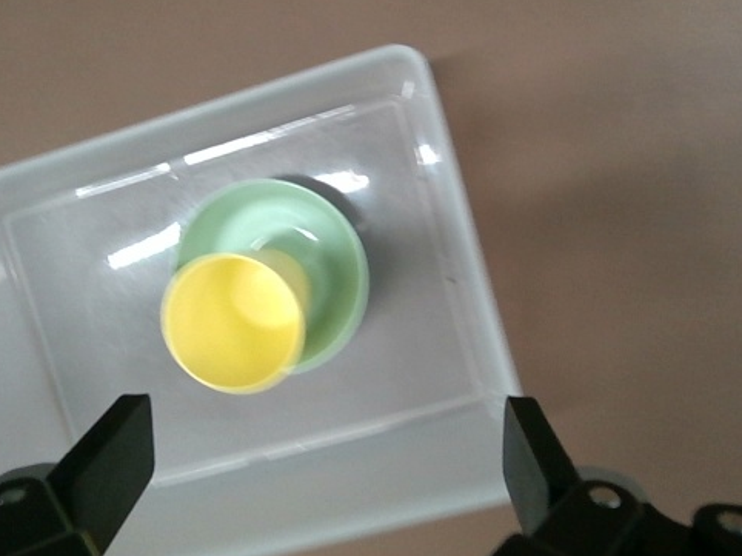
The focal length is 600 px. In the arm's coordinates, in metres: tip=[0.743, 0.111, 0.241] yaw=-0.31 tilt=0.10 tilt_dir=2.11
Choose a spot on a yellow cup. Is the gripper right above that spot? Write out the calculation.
Yellow cup: pixel (233, 314)
Where the gripper would land: (378, 290)
Gap right in the picture ≈ -0.093 m
Gap up in the picture ≈ -0.011 m
Picture right, in the arm's axes = (cos(yaw), sin(yaw)) = (cos(-0.31), sin(-0.31)) = (0.952, -0.305)
Picture up, in the arm's axes = (-sin(yaw), cos(yaw)) = (0.305, 0.952)
Move = gap right × picture right + gap up × picture up = -0.093 × (0.952, -0.305) + (-0.011) × (0.305, 0.952) = (-0.092, 0.018) m
New position = tip + move = (0.743, 0.111) + (-0.092, 0.018) = (0.651, 0.129) m
Distance to move = √((-0.092)² + 0.018²) = 0.094 m
Lined up (within 0.02 m)? 0.094 ≥ 0.02, so no
